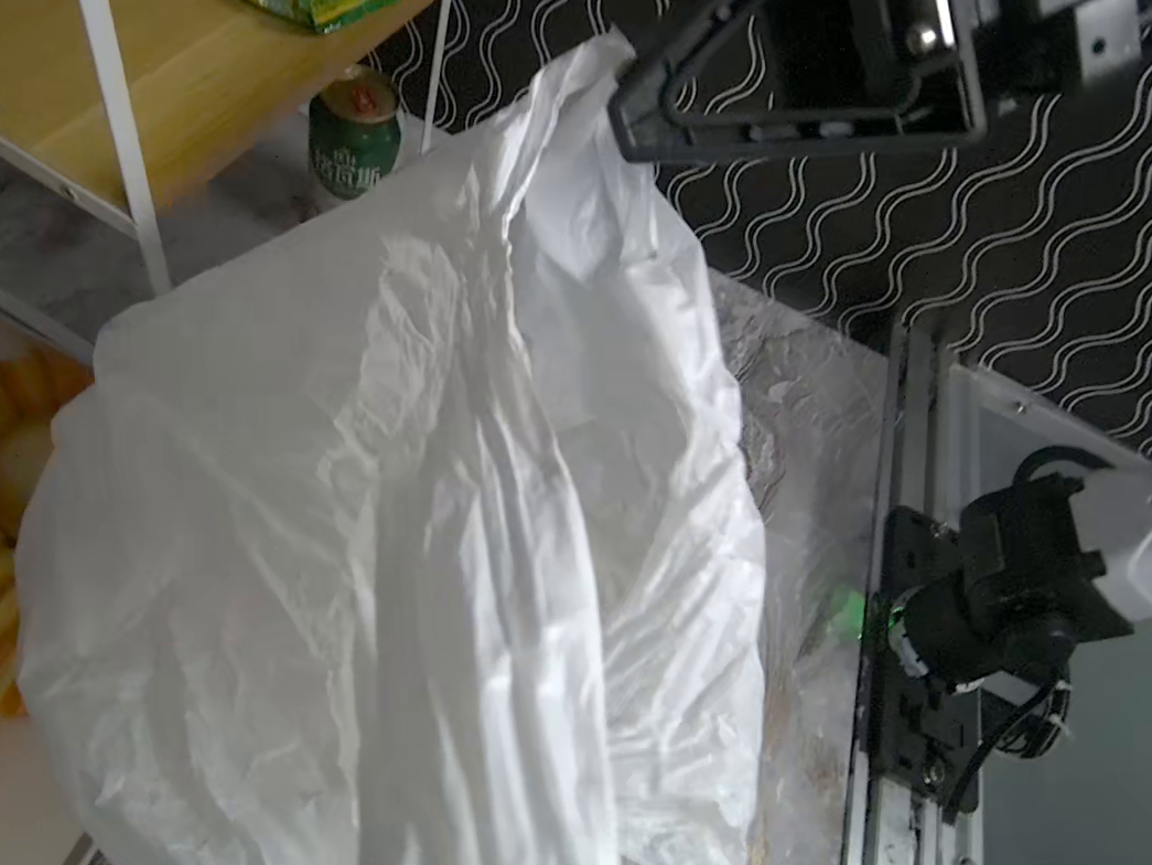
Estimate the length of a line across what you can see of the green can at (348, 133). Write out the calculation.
Real size ≈ 6.2 cm
Opposite edges: (309, 133), (402, 133)
Apparent size = 402 - 309 = 93 px
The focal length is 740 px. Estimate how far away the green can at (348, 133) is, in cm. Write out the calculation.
Distance from the camera = focal length × real size / apparent size = 740 × 6.2 / 93 = 49.3 cm
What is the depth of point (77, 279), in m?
0.501
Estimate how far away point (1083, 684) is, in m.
0.542
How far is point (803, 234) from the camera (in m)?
0.676
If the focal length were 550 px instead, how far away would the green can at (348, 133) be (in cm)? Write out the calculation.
Distance from the camera = focal length × real size / apparent size = 550 × 6.2 / 93 = 36.7 cm
